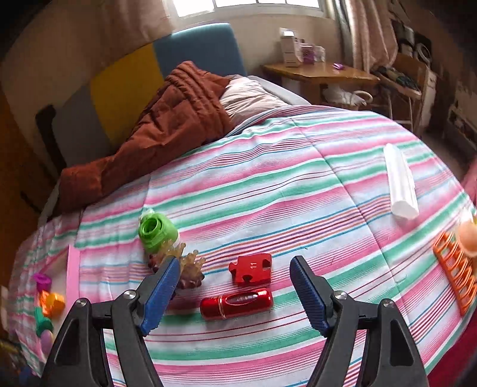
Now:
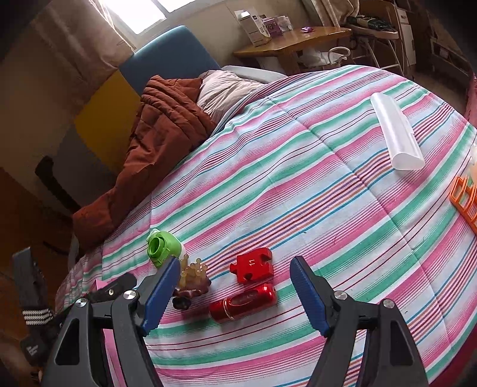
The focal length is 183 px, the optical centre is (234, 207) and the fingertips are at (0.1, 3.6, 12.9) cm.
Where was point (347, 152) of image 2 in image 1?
[354, 188]
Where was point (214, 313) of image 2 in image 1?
[204, 308]
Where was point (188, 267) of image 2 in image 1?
[184, 257]
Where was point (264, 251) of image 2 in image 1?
[267, 257]
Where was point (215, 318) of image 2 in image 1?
[204, 314]
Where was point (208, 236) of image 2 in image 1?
[208, 231]
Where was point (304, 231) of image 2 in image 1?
[306, 247]
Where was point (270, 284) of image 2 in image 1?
[268, 289]
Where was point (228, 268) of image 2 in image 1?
[226, 266]
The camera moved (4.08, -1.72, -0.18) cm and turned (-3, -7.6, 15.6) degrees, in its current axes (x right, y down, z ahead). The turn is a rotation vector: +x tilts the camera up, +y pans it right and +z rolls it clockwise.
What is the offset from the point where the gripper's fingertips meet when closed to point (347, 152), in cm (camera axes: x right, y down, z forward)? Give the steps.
Same point in image 1: (354, 188)
Lens distortion: too large to triangulate
Depth by eye ~ 20.5 cm
Right of the camera ~ 15.2 cm
Down from the camera ~ -7.4 cm
Offset = (right, down, depth) - fingertips = (15.2, -7.4, 20.5) - (0.1, 3.6, 12.9) = (15.1, -11.0, 7.6) cm
Between the fingers? no
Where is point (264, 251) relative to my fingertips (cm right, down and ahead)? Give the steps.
Same point in image 1: (267, 257)
Lens distortion: small
Corrected for the turn = (267, 257) rotated by (3, 7.6, -15.6) degrees = (303, 234)
Disparity in x = 303 - 264 = 39 px
Pixels from centre = 303 - 234 = 69 px
Depth = (focal length * move right - pixels from centre * move ahead) / disparity = (183 * 4.08 - 69 * (-0.18)) / 39 = (746.64 - (-12.42)) / 39 = 759.06 / 39 = 19.5 cm
Right of the camera ~ 3.3 cm
Down from the camera ~ 4.8 cm
Offset = (right, down, depth) - fingertips = (3.3, 4.8, 19.5) - (0.1, 3.6, 12.9) = (3.2, 1.2, 6.6) cm
Between the fingers? no
